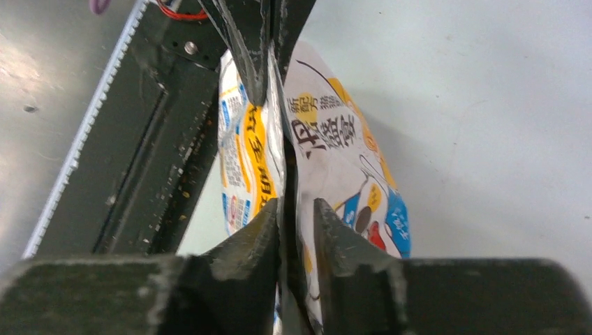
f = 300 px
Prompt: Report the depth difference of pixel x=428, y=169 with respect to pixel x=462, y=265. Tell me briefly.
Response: About 15.4 inches further away.

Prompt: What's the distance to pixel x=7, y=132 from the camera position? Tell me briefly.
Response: I'd say 13.7 inches.

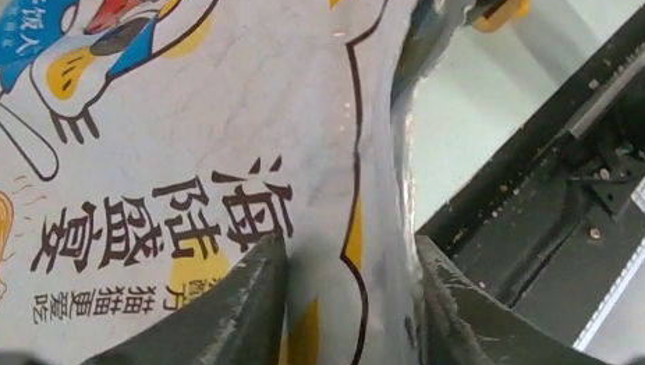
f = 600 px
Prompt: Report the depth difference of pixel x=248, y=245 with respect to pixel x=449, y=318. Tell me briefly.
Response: About 2.0 inches further away.

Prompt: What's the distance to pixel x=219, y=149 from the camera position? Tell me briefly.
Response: I'd say 6.1 inches.

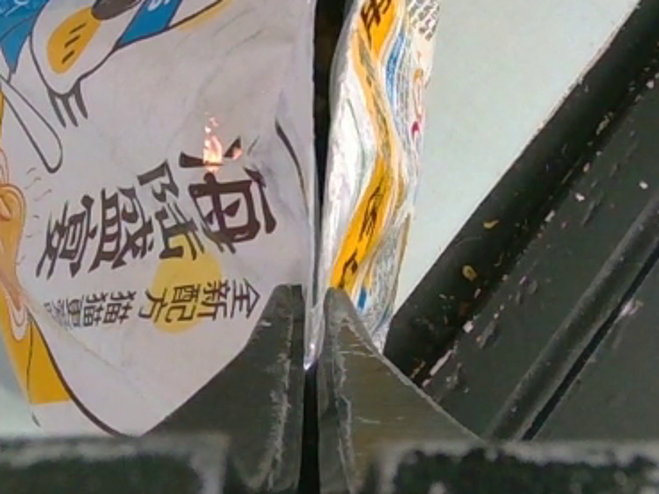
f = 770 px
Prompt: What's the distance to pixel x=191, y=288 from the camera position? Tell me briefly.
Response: I'd say 7.0 inches.

